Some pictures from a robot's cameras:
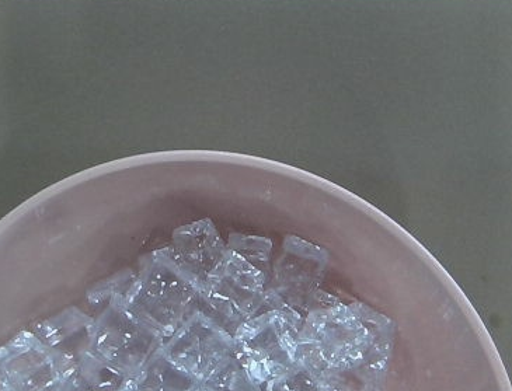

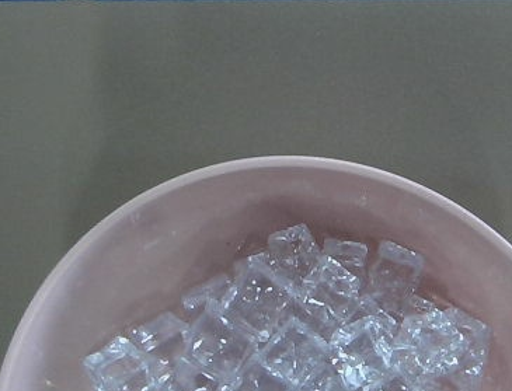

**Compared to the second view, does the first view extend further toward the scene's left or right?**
Right

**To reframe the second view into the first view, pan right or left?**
Right

